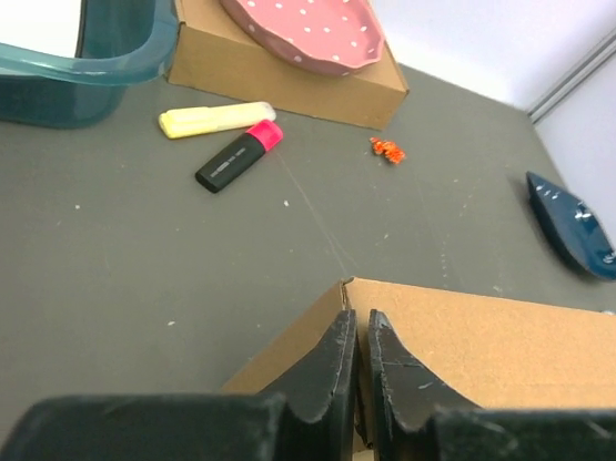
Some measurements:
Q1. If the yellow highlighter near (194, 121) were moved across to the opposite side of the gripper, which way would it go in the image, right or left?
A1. right

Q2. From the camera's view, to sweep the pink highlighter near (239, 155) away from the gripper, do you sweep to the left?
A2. yes

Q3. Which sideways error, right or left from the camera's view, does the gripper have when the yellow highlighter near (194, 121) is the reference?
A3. right

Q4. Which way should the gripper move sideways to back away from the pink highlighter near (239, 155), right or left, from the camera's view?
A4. right

